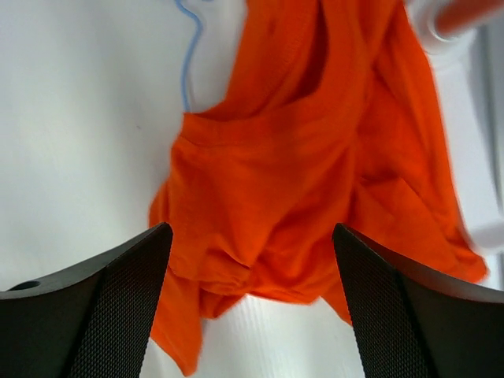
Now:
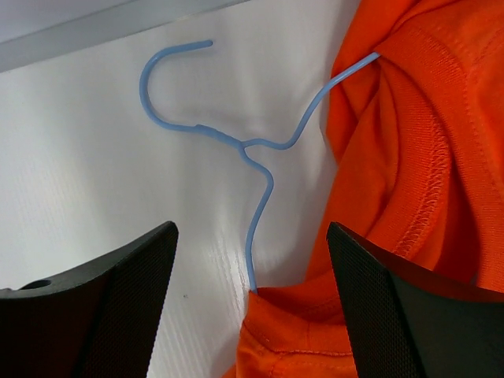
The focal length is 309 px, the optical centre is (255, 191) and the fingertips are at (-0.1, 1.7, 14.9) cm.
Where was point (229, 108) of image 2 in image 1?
out of view
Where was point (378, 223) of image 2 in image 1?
[265, 44]
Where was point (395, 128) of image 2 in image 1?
out of view
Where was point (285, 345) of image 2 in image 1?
[204, 141]
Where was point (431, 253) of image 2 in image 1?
[297, 66]
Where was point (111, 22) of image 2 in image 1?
out of view
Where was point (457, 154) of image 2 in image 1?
out of view
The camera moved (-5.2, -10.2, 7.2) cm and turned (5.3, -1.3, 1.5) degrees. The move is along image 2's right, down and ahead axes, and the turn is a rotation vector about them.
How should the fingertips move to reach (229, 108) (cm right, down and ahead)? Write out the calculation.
In image 1: out of view, so can't triangulate
Depth by eye ≈ 19.9 cm
Right of the camera = (x - centre x) * depth / focal length = (229 - 255) * 19.9 / 309 = -1.7 cm
Down from the camera = (y - centre y) * depth / focal length = (108 - 191) * 19.9 / 309 = -5.3 cm
From the fingertips = (right, down, depth) - fingertips = (-1.7, -5.3, 19.9) - (-0.1, 1.7, 14.9) = (-1.6, -7.0, 5.0) cm
Is that point where the fingertips would close? no
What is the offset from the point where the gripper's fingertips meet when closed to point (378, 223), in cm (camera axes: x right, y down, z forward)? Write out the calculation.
In image 1: (265, 44)
Lens distortion: small
Without the rotation = (265, 44) rotated by (-5.3, 1.3, -1.5) degrees = (268, 77)
Parallax in y = 77 - 223 = -146 px
Pixels from centre = 77 - 191 = -114 px
Depth = (focal length * move down - pixels from centre * move ahead) / parallax = (309 * (-10.2) - (-114) * 7.2) / (-146) = (-3151.8 - (-820.8)) / (-146) = -2331 / (-146) = 16.0 cm
Right of the camera = (x - centre x) * depth / focal length = (378 - 255) * 16.0 / 309 = 6.4 cm
Down from the camera = (y - centre y) * depth / focal length = (223 - 191) * 16.0 / 309 = 1.7 cm
From the fingertips = (right, down, depth) - fingertips = (6.4, 1.7, 16.0) - (-0.1, 1.7, 14.9) = (6.5, 0.0, 1.1) cm
Is that point where the fingertips would close? no
